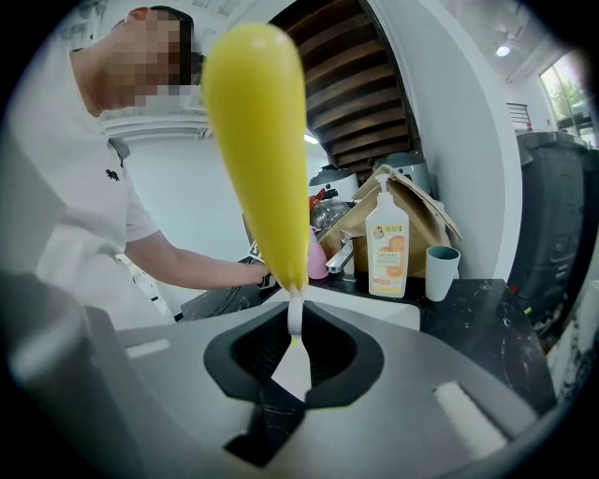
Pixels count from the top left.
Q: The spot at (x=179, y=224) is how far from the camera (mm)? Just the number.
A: 1618
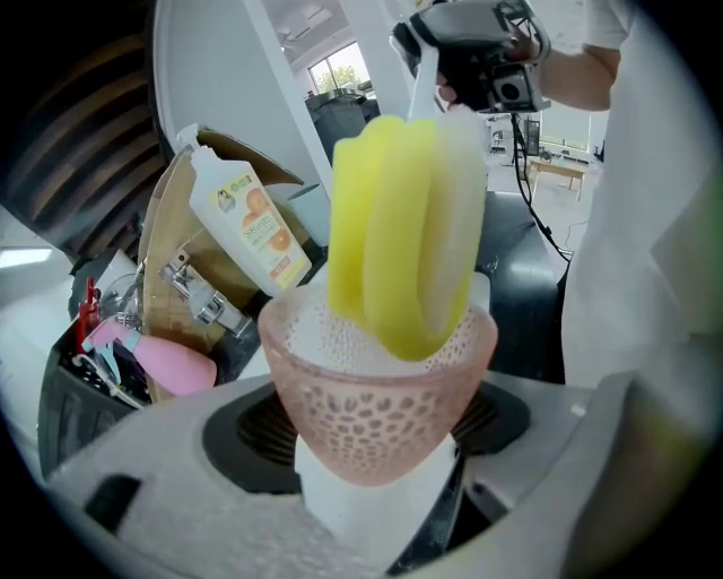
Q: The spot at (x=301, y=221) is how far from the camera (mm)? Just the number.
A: 321
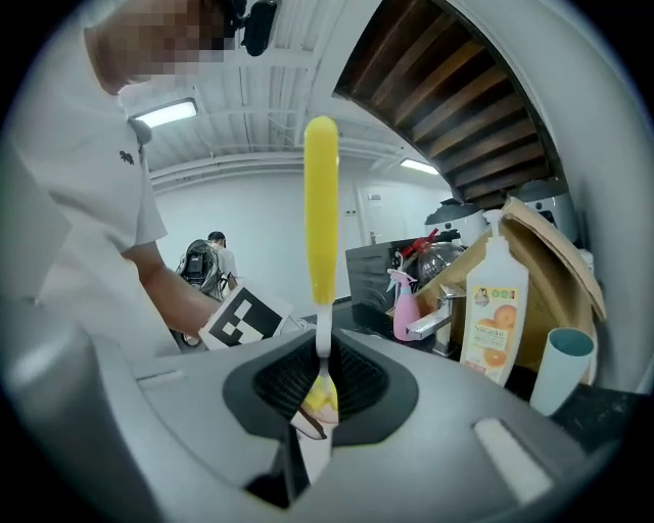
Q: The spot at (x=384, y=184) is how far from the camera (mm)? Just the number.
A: 2862
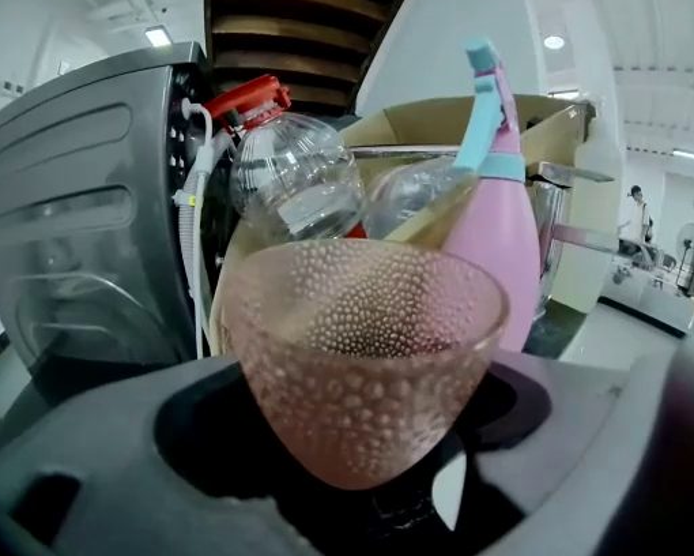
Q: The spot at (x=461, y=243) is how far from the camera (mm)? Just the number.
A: 120
